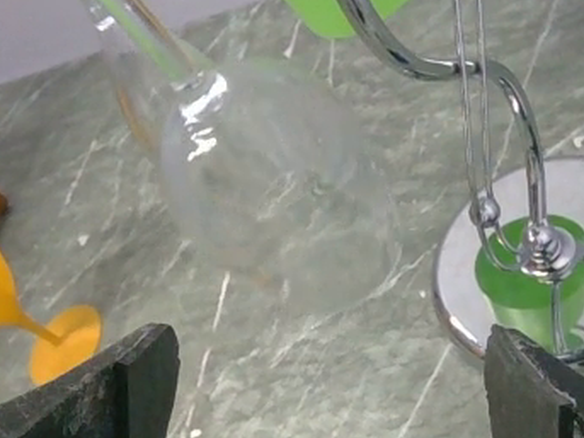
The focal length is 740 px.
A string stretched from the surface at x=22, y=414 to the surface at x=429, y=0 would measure 22.9 inches.
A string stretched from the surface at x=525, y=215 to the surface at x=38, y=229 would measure 19.3 inches.
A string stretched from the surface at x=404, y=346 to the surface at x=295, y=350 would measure 3.1 inches.
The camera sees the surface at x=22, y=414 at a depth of 4.0 inches.
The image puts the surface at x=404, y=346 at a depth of 17.6 inches.
